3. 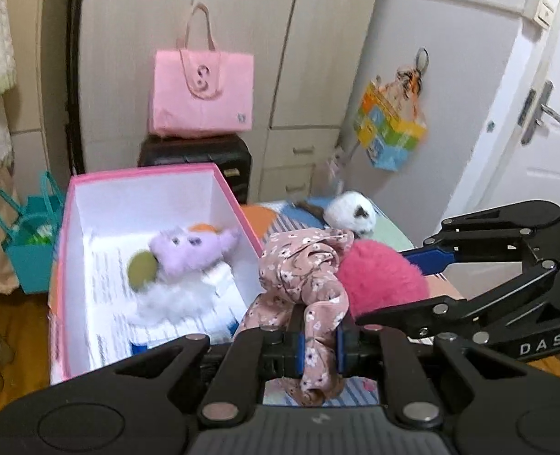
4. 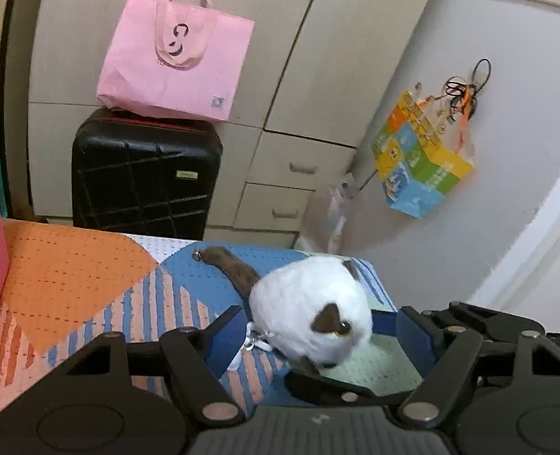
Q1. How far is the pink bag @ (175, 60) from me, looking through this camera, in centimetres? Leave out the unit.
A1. 66.7

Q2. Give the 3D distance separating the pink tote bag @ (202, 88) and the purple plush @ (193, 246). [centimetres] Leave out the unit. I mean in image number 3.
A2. 75.2

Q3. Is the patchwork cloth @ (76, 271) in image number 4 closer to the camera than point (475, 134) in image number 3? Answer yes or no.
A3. Yes.

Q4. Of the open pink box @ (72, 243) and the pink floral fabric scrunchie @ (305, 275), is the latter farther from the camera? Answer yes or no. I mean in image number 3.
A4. No.

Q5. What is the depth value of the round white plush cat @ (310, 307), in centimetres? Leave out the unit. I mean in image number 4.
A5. 19.1

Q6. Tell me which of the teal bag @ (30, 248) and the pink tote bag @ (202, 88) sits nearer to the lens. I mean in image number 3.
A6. teal bag

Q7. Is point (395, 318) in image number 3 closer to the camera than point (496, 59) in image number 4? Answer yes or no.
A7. Yes.

